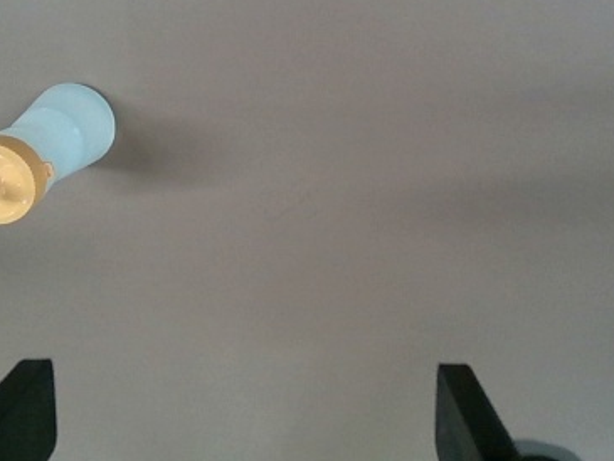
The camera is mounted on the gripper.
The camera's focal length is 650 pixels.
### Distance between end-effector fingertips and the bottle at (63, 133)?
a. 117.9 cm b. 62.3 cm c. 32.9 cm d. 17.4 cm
c

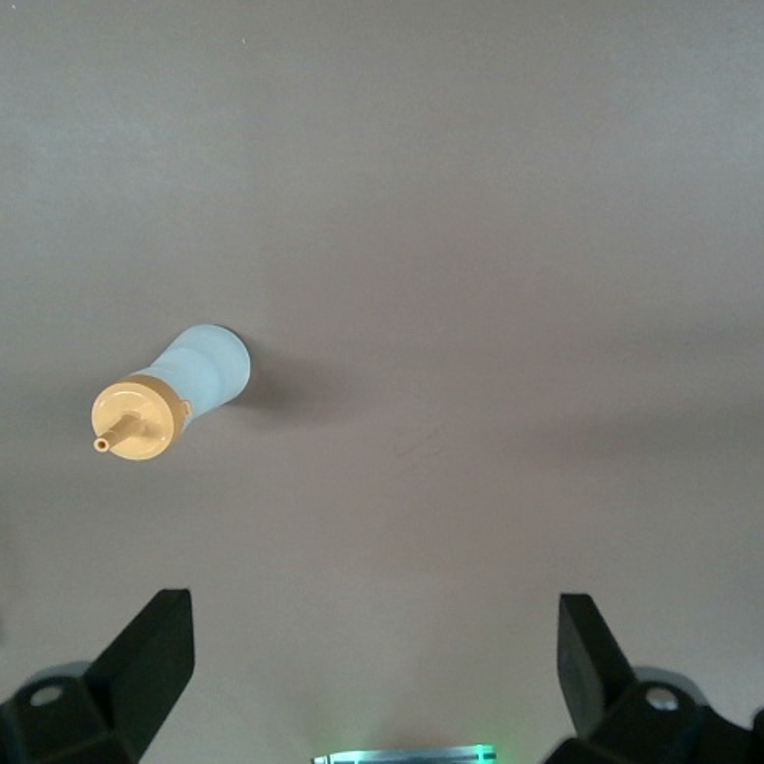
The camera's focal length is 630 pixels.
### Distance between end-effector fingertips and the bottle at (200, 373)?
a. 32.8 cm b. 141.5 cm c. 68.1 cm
a

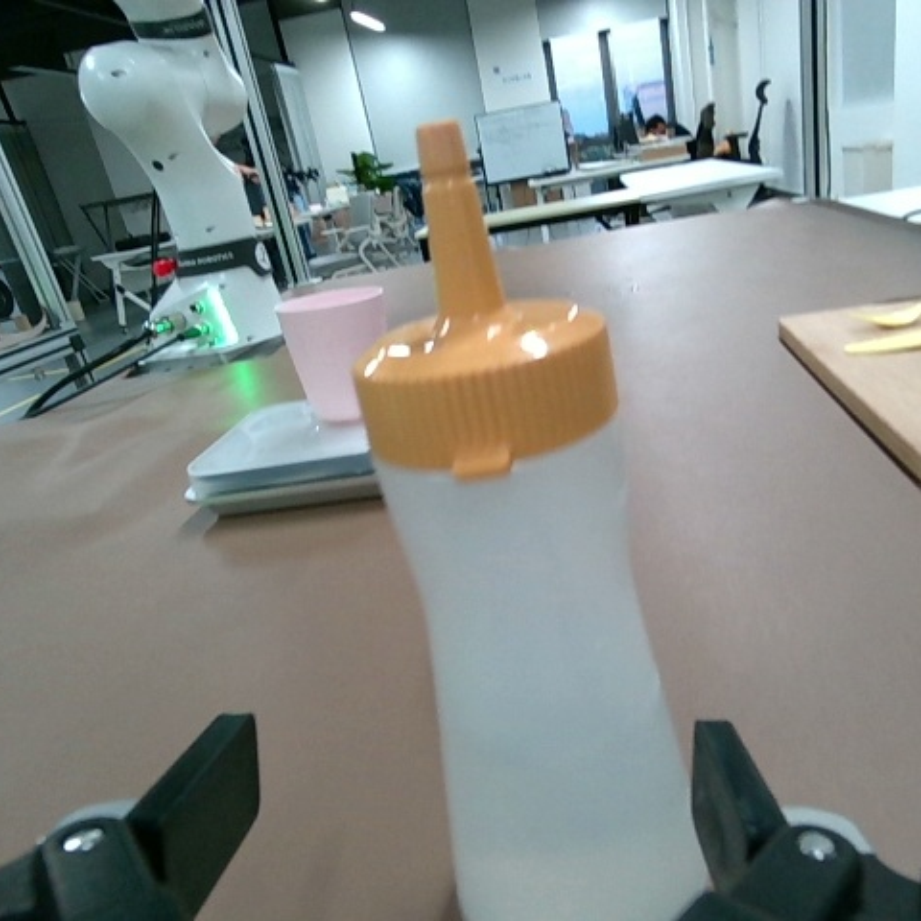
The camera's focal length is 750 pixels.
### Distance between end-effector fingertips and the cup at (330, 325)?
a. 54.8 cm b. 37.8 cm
b

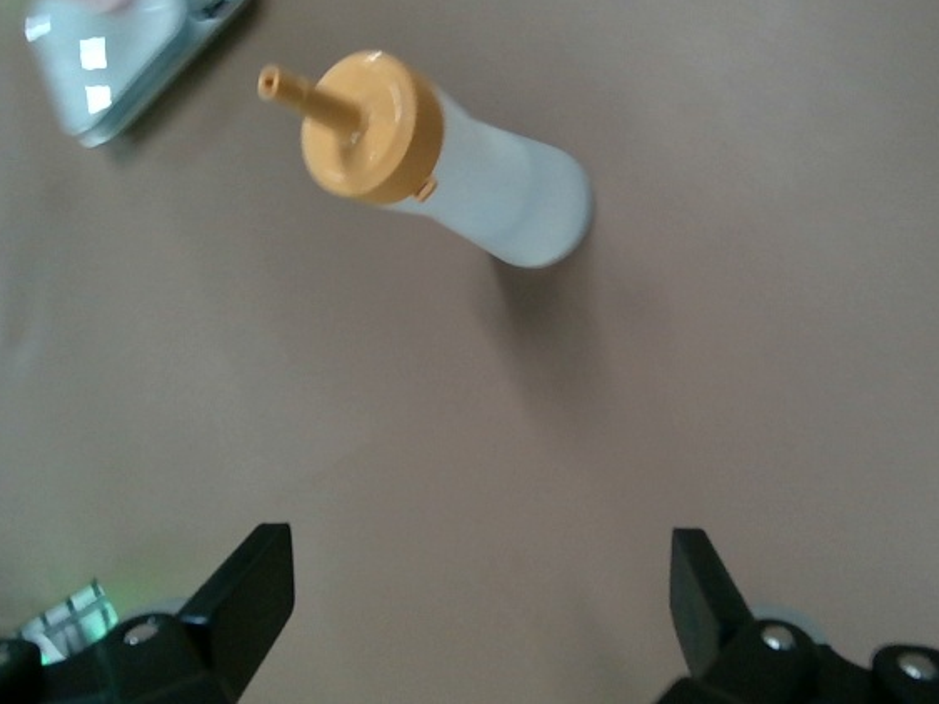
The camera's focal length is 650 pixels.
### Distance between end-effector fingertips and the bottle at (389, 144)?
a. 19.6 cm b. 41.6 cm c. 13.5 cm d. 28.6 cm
c

